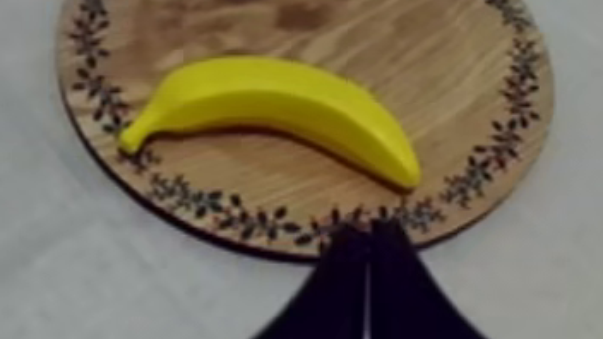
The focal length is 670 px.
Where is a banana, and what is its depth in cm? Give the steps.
Location: (273, 93)
Edge pixels: (151, 99), (403, 130)
Apparent span = √((403 - 151)² + (130 - 99)²) = 254 px
True span ≈ 12.7 cm
Distance from the camera = focal length · true span / apparent span = 670 · 12.7 / 254 = 33.5 cm
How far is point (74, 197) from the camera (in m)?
0.293
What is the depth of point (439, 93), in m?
0.394
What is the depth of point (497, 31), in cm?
43.4
